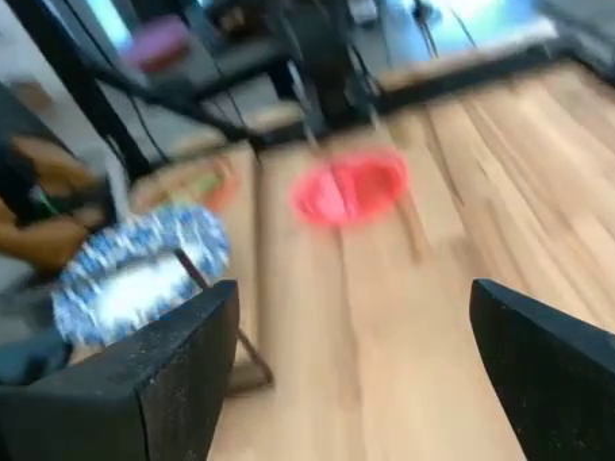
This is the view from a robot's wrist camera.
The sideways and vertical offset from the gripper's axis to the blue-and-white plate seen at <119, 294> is 0.21 m left and 0.17 m down.
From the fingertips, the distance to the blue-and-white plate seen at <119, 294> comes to 0.40 m.
